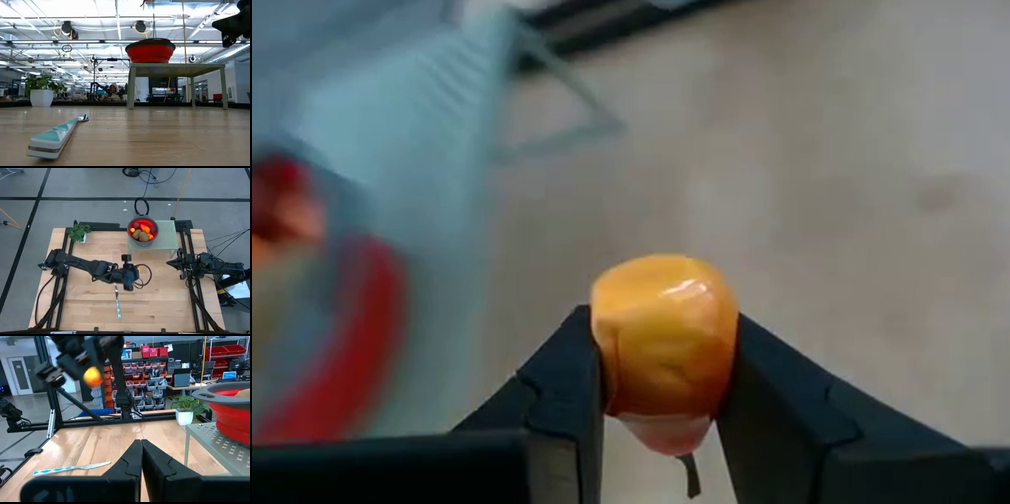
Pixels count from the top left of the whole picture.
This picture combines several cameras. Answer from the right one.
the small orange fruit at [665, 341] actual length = 36 mm
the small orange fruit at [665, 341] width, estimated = 20 mm
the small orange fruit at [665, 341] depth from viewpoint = 86 mm
